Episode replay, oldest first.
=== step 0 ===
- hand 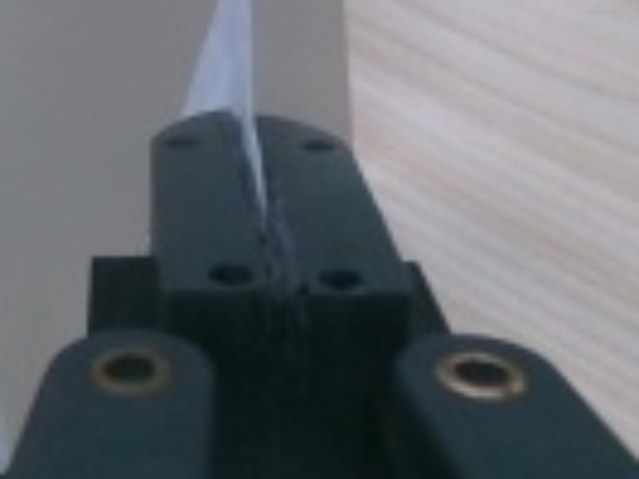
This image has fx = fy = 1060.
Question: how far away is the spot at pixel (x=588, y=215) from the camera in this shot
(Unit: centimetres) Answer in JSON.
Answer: {"result_cm": 28}

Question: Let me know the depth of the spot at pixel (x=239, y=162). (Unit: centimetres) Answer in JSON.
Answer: {"result_cm": 10}

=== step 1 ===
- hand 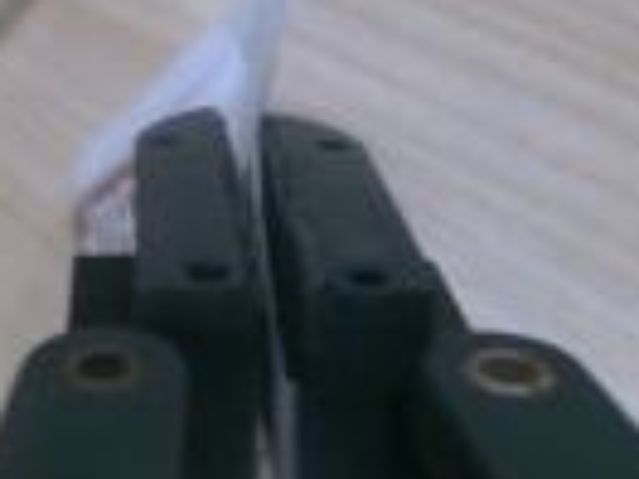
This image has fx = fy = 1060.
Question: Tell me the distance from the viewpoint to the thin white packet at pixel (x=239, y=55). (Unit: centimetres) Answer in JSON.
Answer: {"result_cm": 14}

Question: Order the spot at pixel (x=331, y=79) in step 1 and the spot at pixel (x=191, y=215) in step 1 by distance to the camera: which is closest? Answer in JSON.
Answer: {"result": "spot at pixel (x=191, y=215) in step 1"}

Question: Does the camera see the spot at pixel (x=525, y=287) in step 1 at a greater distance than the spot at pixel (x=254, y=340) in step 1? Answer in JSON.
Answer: {"result": true}

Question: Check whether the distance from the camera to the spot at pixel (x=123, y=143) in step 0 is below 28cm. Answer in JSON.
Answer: {"result": true}

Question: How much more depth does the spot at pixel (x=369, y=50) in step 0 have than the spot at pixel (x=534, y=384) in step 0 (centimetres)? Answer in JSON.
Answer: {"result_cm": 24}

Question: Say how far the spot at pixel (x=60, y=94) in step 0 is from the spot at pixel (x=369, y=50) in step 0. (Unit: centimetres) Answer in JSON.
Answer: {"result_cm": 16}

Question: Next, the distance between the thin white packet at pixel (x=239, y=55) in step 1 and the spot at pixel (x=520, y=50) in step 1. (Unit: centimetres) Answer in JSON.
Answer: {"result_cm": 4}

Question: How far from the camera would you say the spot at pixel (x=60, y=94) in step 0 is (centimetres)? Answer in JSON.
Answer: {"result_cm": 17}

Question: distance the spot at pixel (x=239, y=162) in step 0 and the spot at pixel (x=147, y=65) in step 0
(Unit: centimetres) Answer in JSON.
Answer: {"result_cm": 8}

